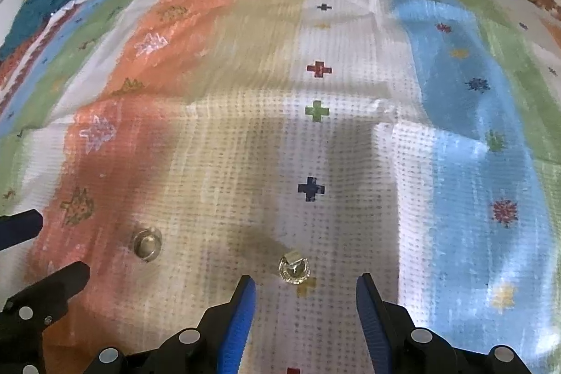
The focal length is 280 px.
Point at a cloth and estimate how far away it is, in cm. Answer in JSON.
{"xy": [425, 121], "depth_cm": 18.5}
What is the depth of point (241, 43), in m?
0.23
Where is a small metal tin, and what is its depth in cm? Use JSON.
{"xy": [294, 271], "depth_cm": 15.9}
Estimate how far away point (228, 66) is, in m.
0.21
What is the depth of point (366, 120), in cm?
18.6
